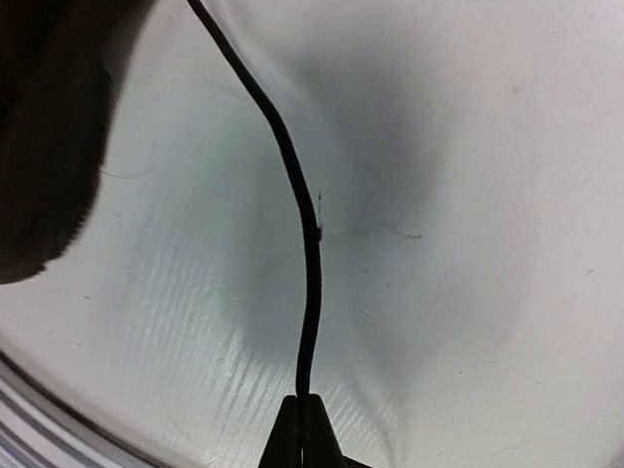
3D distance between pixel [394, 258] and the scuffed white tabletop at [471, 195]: 0.041 m
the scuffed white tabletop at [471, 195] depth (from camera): 0.129 m
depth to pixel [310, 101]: 0.128 m
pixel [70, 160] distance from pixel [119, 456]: 0.156 m
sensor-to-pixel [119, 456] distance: 0.138 m
